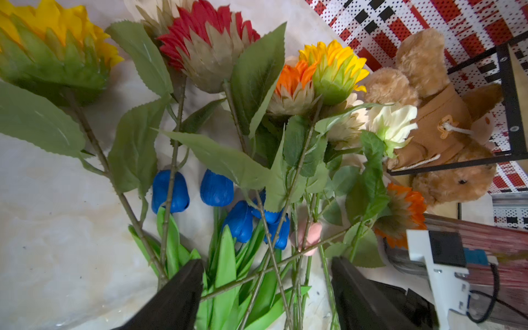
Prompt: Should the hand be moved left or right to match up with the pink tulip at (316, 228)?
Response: Right

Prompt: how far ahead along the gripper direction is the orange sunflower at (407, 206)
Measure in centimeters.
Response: About 14.9 cm

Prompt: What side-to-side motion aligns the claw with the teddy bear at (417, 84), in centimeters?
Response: 26.4 cm to the right

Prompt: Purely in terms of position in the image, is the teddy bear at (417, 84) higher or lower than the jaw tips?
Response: Higher

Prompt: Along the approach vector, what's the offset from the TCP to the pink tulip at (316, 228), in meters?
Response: About 0.115 m

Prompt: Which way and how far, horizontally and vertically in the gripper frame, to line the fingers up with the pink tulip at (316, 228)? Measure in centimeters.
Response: 6.4 cm to the right and 9.0 cm down

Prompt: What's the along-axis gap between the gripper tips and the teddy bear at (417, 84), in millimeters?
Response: About 286 mm

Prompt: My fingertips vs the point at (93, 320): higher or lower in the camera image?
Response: Higher

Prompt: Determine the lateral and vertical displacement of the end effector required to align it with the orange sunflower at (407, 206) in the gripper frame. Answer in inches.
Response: 8.0 in to the right and 3.4 in down

